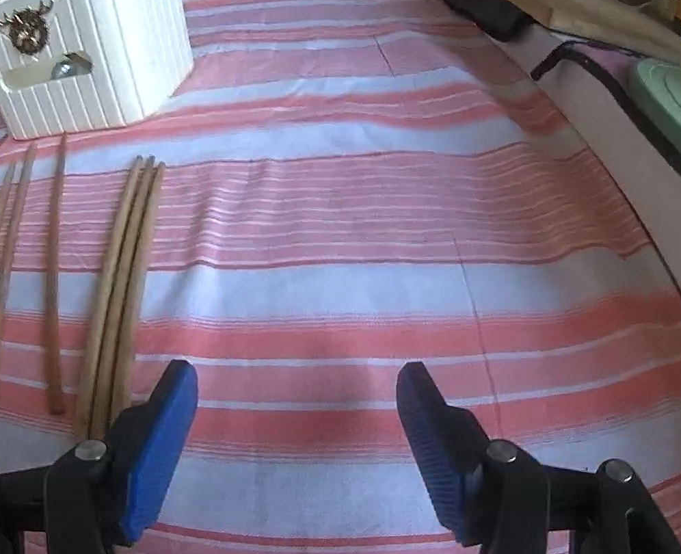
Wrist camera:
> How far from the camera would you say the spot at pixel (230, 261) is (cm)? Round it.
Roughly 18 centimetres.
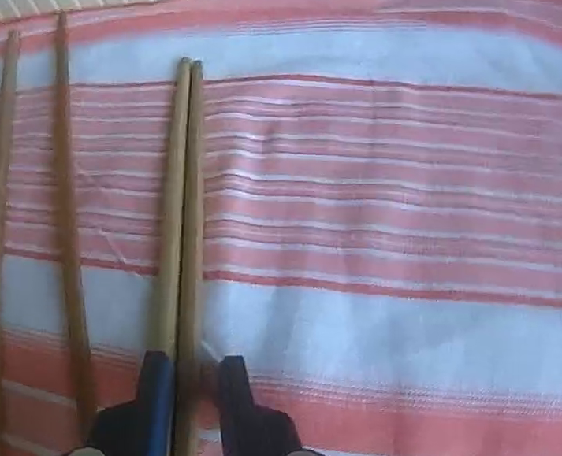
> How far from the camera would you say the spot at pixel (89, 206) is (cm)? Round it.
Roughly 16 centimetres.
